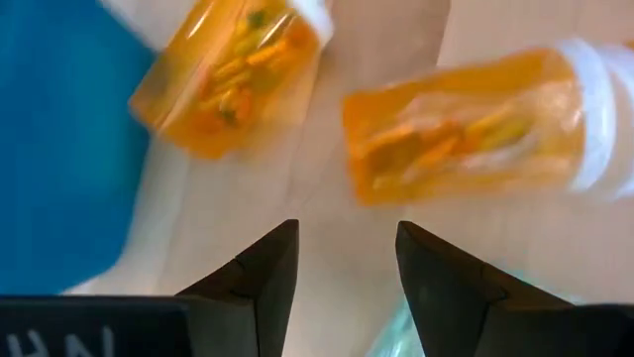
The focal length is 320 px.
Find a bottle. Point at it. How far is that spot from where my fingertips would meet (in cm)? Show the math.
Where the fingertips would meet: pixel (349, 237), depth ≈ 11.0 cm
Bottle: pixel (245, 43), depth ≈ 10.9 cm
Ahead = object depth - fingertip depth = 10.9 - 11.0 = -0.1 cm
Right of the fingertips ≈ -3.6 cm
Down from the fingertips ≈ -6.6 cm
Distance = √(ahead² + right² + down²) = √((-0.1)² + (-3.6)² + (-6.6)²) = 7.5 cm
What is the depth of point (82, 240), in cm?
12.1
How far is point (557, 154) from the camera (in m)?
0.12
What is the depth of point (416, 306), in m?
0.09
